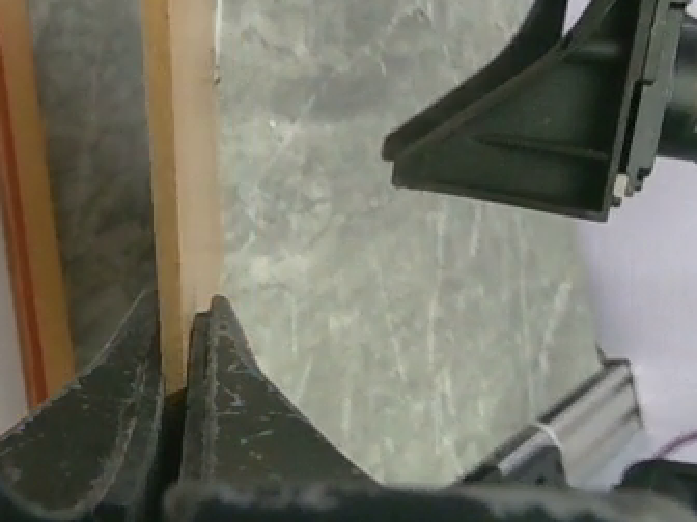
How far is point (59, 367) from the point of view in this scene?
35.6 cm

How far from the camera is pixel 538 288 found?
758mm

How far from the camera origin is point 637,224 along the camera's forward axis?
2.778 ft

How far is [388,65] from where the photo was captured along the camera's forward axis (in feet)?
1.995

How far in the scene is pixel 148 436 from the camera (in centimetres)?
8.7

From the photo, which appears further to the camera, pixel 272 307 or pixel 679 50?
pixel 272 307

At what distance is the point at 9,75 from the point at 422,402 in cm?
35.2

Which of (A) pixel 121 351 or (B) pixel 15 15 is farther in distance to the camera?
(B) pixel 15 15

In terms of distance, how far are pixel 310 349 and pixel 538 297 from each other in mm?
302

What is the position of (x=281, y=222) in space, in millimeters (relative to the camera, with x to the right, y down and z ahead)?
(-39, -22, 499)

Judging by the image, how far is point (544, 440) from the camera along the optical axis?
72.9cm

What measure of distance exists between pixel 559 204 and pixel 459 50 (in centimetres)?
37.1

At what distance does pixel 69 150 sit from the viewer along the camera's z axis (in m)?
0.386

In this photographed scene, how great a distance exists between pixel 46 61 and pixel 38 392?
14.5 centimetres

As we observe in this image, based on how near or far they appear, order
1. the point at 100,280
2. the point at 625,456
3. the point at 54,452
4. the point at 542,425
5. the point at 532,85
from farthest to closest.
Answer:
1. the point at 625,456
2. the point at 542,425
3. the point at 100,280
4. the point at 532,85
5. the point at 54,452

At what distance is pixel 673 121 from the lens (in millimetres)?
374

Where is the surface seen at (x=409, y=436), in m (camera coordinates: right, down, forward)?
(0.036, 0.110, 0.582)

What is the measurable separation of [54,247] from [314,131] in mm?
215

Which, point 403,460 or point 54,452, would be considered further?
point 403,460

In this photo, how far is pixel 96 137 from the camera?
40.0cm

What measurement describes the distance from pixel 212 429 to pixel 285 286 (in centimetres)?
41.0

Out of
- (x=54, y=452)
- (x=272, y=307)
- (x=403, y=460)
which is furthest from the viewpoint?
(x=403, y=460)

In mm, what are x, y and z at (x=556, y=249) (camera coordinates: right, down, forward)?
(175, -11, 795)
